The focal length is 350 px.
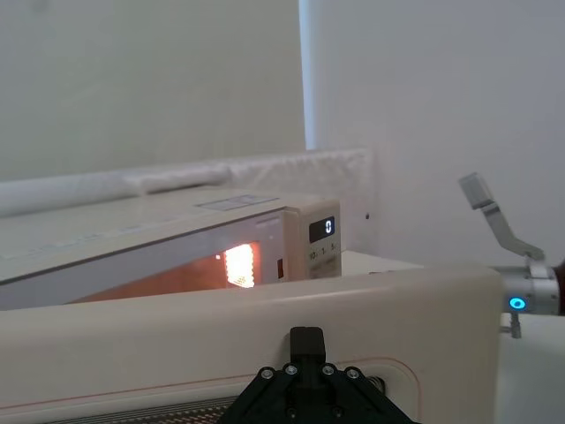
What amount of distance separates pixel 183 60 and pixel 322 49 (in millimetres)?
496

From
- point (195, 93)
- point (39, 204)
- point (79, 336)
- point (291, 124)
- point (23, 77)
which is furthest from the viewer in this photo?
point (291, 124)

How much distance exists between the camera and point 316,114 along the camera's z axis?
1.114 metres

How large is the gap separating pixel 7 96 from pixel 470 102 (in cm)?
92.1

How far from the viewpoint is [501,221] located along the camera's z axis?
41.3cm

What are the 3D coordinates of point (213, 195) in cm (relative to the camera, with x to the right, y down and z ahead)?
(-10.5, -2.4, 50.7)

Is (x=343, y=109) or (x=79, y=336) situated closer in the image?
(x=79, y=336)

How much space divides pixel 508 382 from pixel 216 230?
42.9 cm

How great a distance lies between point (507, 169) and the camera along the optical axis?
82.2cm

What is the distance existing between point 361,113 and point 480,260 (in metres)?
0.515

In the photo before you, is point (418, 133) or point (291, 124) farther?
point (291, 124)

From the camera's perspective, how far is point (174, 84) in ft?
2.350

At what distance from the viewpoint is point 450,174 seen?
0.906 meters

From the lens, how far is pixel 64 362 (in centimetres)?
15.5

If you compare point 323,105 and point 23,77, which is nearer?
point 23,77

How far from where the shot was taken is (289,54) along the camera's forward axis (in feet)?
3.270

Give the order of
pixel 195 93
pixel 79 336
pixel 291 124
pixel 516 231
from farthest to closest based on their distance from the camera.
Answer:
pixel 291 124
pixel 516 231
pixel 195 93
pixel 79 336

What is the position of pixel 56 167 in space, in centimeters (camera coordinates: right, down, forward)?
(-36.9, -7.2, 56.0)

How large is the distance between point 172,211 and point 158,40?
45.0 cm

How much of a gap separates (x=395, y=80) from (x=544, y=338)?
2.266 ft

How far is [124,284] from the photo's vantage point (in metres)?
0.251

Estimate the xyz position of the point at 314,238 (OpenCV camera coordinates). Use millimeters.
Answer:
(34, 31, 418)

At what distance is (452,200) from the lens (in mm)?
916
